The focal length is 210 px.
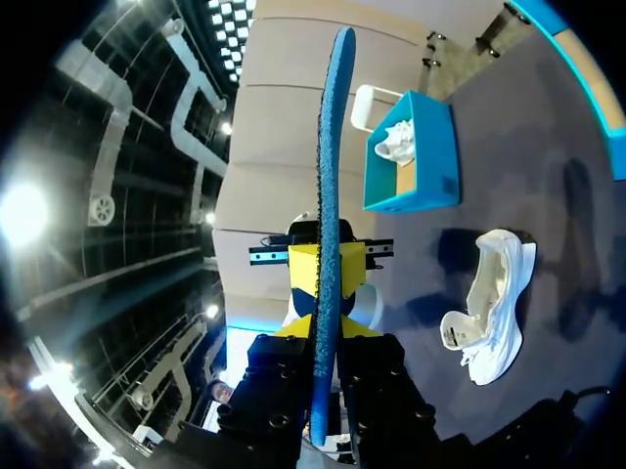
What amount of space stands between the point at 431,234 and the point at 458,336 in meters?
0.364

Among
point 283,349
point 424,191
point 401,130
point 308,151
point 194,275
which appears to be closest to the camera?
point 283,349

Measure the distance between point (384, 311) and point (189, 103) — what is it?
5337 millimetres

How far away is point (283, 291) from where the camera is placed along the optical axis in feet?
6.555

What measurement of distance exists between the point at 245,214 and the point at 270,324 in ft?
3.855

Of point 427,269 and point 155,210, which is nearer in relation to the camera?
point 427,269

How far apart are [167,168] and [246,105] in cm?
338.4

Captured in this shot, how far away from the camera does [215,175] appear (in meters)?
5.135

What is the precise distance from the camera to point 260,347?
0.080 m

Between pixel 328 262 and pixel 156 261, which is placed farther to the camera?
pixel 156 261

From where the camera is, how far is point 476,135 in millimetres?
348

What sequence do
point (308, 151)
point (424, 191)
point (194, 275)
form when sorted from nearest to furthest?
1. point (424, 191)
2. point (308, 151)
3. point (194, 275)

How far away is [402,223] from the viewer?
73.6 cm

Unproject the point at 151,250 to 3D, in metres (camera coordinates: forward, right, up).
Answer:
(3.306, -3.869, -0.229)

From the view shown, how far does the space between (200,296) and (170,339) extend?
1732 mm

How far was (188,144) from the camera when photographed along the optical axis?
370.5cm

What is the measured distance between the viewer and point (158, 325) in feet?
10.794

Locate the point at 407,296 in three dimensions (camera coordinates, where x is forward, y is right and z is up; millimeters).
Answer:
(653, 276, -194)

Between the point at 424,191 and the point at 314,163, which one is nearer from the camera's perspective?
the point at 424,191

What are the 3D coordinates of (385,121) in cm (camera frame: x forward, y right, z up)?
(58.5, 19.6, 39.5)

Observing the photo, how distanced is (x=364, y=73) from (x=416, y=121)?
172.1 centimetres

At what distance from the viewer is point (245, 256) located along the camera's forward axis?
5.749ft

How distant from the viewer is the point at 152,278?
3.292 metres
